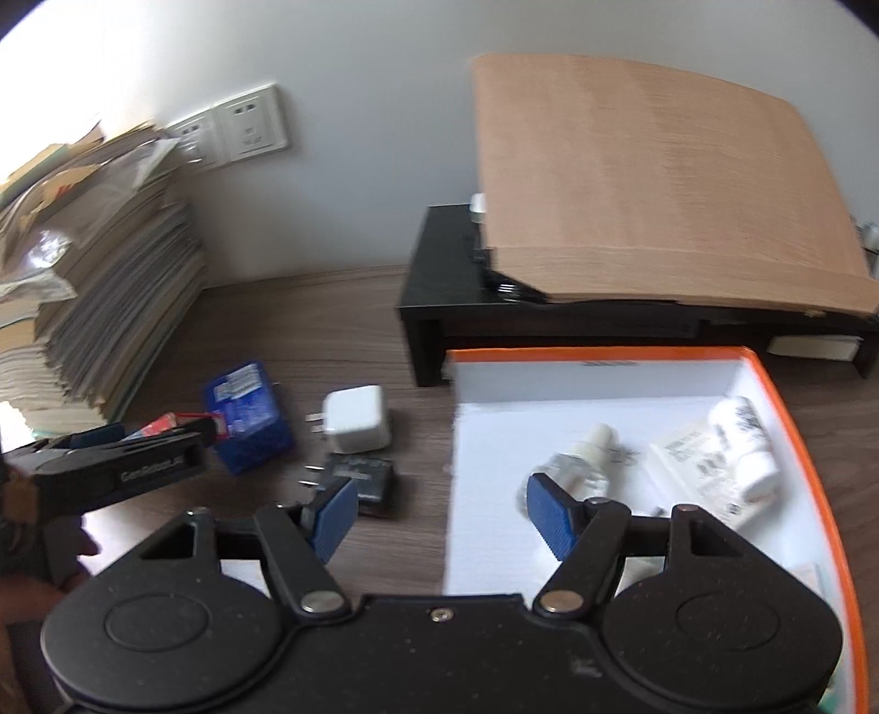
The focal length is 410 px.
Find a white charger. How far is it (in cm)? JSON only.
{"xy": [355, 425], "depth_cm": 26.6}
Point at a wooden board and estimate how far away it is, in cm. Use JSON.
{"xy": [630, 179], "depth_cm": 26.0}
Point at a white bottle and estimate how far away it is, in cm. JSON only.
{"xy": [746, 447], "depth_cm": 18.1}
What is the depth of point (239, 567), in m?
0.20
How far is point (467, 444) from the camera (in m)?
0.28
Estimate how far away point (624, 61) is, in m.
0.28
